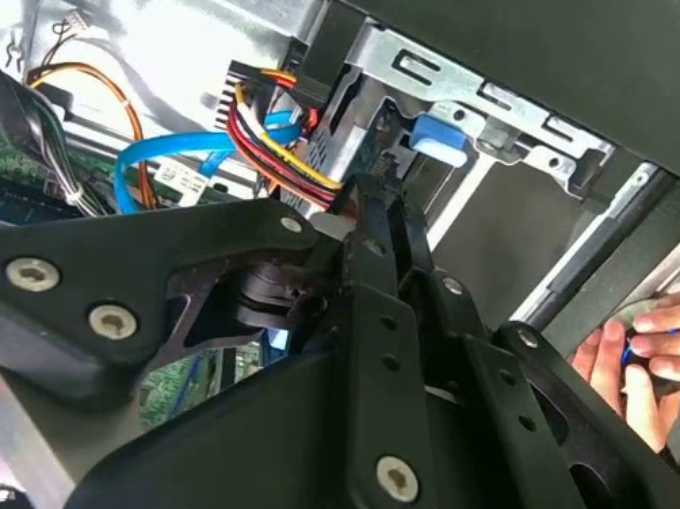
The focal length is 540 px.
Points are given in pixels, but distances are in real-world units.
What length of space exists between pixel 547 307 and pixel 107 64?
0.250m

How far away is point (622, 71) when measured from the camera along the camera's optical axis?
13.4 cm

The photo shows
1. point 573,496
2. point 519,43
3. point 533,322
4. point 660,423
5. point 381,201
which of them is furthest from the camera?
point 660,423

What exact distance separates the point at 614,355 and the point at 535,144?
12.51 inches

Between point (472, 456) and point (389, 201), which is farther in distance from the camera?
point (389, 201)

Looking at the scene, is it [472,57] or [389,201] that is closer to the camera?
[472,57]

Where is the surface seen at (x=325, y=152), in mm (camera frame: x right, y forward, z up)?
(-5, 190, 36)

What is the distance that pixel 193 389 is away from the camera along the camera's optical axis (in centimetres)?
37.1

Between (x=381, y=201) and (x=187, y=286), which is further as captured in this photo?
(x=381, y=201)

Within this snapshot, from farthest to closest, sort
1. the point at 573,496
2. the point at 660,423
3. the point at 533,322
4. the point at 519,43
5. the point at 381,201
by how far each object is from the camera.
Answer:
1. the point at 660,423
2. the point at 533,322
3. the point at 381,201
4. the point at 519,43
5. the point at 573,496

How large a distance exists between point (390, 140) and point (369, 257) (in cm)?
5.9

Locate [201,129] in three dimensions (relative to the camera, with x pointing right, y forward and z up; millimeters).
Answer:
(-81, 311, 73)

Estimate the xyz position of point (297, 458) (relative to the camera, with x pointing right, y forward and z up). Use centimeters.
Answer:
(-0.5, 6.8, -2.6)

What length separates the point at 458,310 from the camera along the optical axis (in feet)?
0.383

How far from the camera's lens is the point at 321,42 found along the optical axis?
12.6cm

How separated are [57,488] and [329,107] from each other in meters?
0.173

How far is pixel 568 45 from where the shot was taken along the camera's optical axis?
0.129m

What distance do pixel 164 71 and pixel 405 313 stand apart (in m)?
0.247

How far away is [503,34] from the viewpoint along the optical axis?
0.413 ft

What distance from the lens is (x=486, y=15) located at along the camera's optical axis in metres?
0.123

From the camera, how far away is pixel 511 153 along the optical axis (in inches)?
6.50

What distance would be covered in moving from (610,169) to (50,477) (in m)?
0.154

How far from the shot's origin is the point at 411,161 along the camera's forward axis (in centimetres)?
16.5
